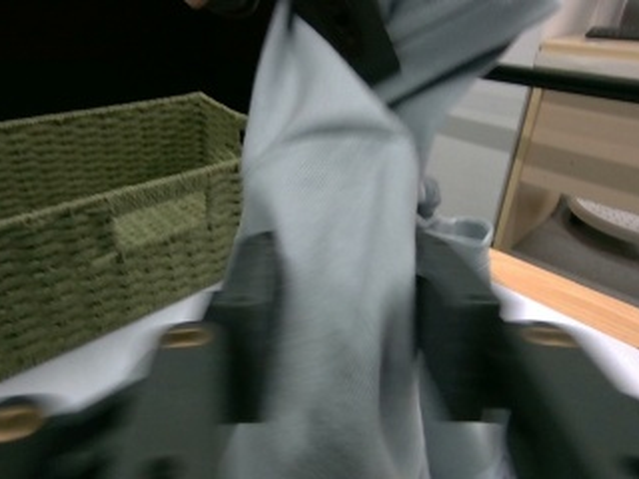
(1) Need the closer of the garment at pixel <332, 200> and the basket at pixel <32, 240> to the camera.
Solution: The garment.
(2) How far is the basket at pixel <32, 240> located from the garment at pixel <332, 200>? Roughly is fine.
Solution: 28 centimeters.
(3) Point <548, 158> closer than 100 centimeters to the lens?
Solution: No.
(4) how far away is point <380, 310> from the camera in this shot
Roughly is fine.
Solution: 9 centimeters.
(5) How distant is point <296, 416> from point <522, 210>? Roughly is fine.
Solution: 164 centimeters.
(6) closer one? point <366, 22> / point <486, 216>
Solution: Point <366, 22>.
